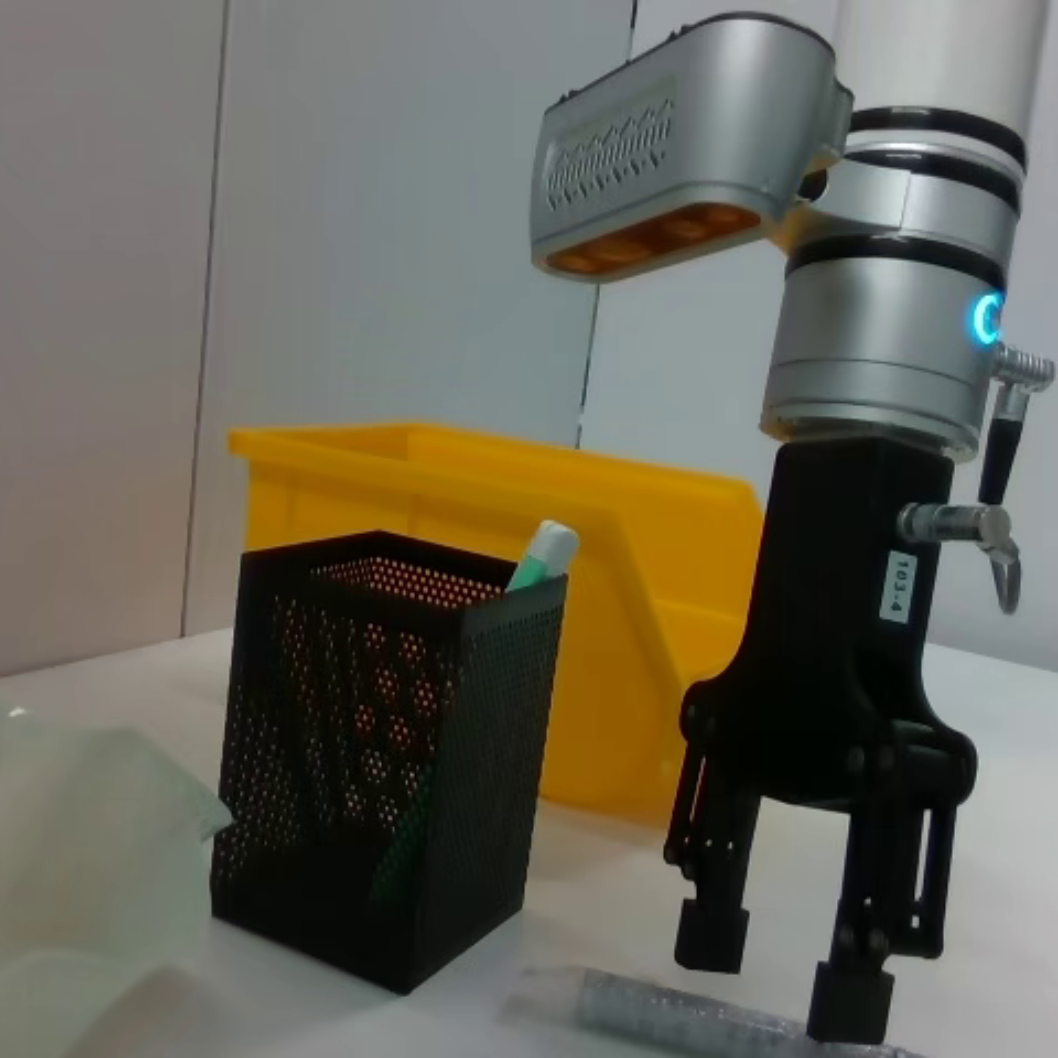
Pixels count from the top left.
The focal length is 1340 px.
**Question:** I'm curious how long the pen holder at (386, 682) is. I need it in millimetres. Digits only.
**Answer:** 135

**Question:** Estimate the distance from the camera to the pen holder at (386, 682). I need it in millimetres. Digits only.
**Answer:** 362

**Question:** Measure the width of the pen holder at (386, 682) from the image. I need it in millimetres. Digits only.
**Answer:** 95

